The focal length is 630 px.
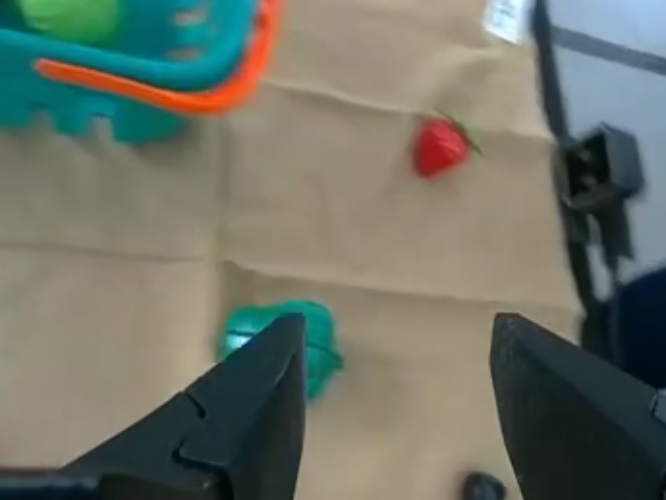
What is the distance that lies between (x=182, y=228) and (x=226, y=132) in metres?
0.06

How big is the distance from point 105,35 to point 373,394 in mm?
232

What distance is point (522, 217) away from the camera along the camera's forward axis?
1.319 feet

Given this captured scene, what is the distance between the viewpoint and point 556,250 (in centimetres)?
40.3

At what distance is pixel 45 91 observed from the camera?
0.26 metres

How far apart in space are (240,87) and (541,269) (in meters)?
0.23

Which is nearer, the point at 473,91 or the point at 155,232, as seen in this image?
the point at 155,232

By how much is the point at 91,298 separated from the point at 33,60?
0.11m

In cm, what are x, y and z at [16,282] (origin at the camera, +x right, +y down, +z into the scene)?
(-14.3, 1.5, 28.7)

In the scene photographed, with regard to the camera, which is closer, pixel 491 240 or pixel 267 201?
pixel 267 201

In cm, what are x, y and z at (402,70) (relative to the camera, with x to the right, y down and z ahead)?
(4.6, -11.8, 40.7)

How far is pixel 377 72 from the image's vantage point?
0.40m

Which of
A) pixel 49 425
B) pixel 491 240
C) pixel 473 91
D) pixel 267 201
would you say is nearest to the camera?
pixel 49 425

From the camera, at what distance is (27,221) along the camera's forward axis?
298 millimetres

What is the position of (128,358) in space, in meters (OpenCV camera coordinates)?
(-0.094, 0.050, 0.293)

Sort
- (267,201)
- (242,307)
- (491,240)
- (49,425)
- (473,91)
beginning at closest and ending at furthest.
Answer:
(49,425) → (242,307) → (267,201) → (491,240) → (473,91)

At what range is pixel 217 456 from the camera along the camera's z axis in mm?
61

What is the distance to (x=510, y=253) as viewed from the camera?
0.39 metres

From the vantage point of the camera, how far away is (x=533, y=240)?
15.69 inches

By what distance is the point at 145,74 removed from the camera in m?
0.24

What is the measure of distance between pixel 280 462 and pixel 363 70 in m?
0.34

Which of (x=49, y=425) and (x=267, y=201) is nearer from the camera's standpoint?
(x=49, y=425)

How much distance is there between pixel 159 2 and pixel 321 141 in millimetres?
121
